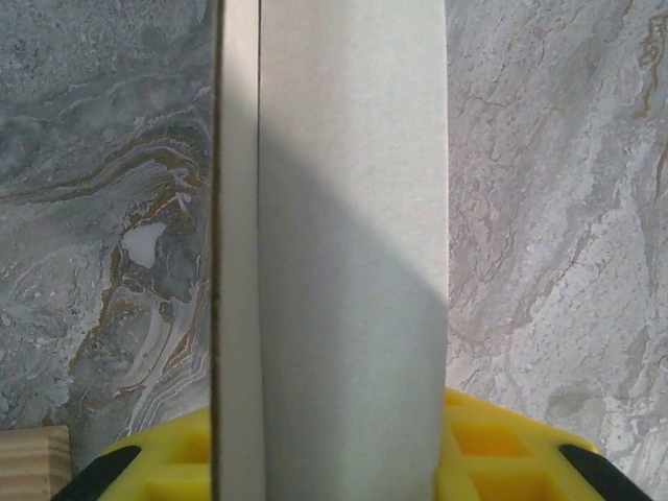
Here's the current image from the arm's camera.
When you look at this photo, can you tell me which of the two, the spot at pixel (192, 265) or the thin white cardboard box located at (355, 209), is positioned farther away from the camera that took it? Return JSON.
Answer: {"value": "spot at pixel (192, 265)"}
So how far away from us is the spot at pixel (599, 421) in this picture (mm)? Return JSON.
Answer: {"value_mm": 192}
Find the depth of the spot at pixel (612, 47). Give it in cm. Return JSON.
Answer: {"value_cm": 19.9}
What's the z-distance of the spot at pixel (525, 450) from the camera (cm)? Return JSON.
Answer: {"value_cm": 6.2}
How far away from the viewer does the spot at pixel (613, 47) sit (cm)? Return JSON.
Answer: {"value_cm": 19.9}
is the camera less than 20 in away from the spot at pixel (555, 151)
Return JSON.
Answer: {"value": true}
